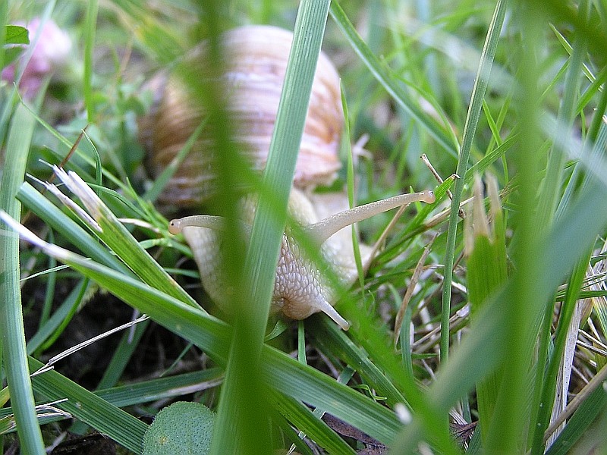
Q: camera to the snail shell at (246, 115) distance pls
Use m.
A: Roughly 0.131 m.
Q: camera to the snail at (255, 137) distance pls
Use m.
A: Roughly 0.131 m.
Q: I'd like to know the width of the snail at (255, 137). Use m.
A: Somewhere near 0.032 m.
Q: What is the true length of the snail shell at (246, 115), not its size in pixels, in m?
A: Around 0.036 m long.
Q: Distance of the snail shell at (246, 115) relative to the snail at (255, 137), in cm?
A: About 0.4 cm, straight-line.
